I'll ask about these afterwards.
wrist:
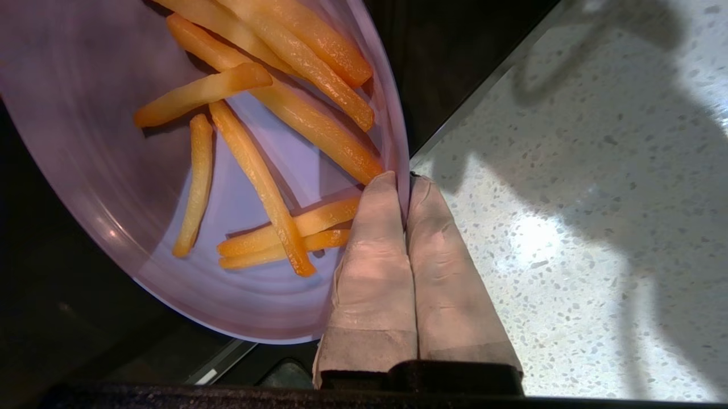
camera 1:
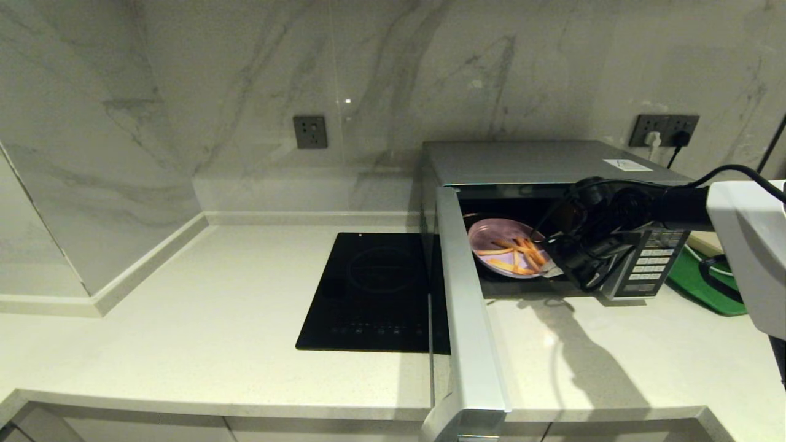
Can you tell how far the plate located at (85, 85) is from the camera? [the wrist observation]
0.176 metres

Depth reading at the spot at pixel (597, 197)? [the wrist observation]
0.166 metres

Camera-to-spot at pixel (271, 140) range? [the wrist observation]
0.167 metres

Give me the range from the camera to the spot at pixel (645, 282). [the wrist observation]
0.171 metres

